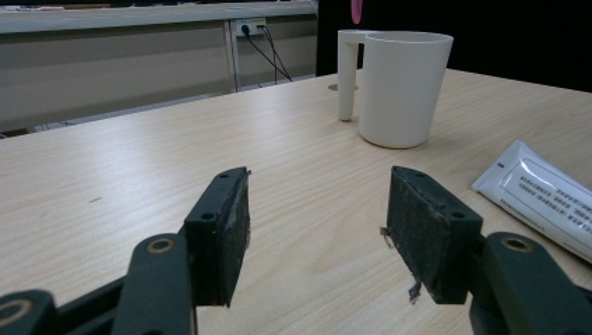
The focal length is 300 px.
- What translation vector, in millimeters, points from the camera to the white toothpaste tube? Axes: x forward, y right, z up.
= (179, 149, -17)
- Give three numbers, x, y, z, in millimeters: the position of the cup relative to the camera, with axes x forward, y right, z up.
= (259, 90, 69)
